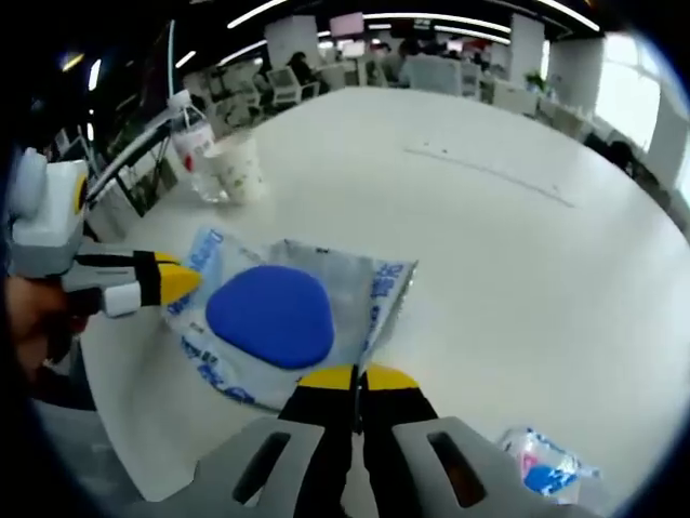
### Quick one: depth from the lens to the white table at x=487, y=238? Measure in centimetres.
19.5cm

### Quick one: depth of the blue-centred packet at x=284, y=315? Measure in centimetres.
15.4cm

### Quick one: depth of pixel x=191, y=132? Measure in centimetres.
21.8cm

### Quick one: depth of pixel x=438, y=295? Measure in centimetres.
16.7cm

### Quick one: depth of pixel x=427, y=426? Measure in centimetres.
5.5cm

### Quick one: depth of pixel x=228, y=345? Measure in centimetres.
15.1cm

